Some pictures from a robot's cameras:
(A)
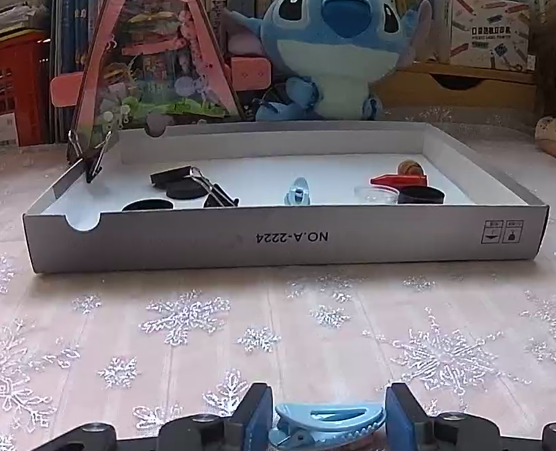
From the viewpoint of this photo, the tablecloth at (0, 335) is 21.0 cm away.
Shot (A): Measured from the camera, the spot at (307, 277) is 25.4 cm away.
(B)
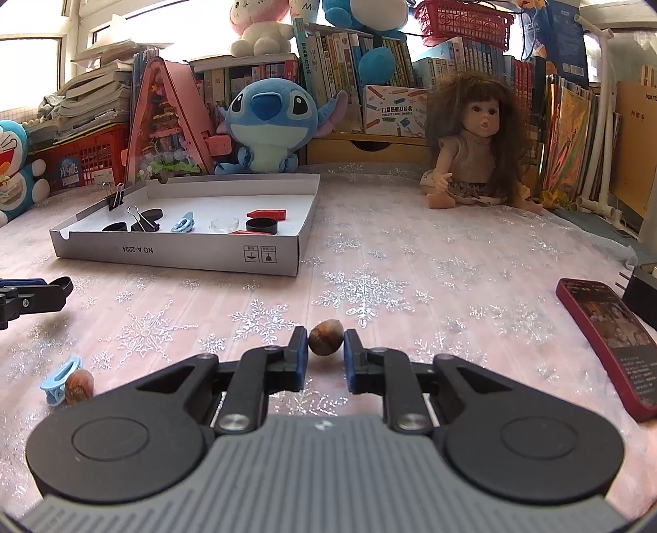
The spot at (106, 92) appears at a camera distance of 43.2 cm.
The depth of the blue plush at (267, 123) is 41.2 cm.
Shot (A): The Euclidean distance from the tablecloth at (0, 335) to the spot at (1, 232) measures 13.2 cm.
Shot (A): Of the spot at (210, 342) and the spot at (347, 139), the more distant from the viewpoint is the spot at (347, 139).
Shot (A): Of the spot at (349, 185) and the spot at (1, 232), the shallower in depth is the spot at (1, 232).
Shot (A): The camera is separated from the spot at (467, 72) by 58.3 cm.
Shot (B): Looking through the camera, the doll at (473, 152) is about 42.9 cm away.
